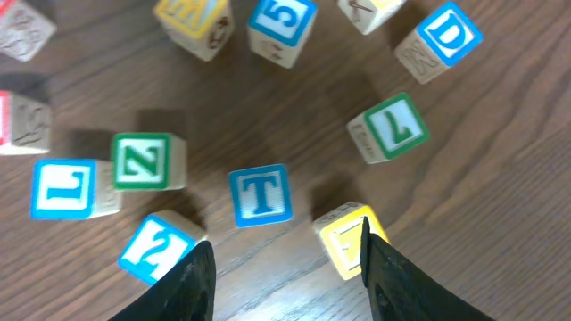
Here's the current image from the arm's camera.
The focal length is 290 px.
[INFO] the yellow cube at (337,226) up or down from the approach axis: down
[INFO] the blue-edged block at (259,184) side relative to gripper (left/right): left
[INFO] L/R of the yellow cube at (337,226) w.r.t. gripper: right
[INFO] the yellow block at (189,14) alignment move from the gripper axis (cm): left by 5.2; up by 7.8
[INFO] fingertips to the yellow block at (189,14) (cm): 14.0
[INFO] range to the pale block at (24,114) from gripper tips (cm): 16.6
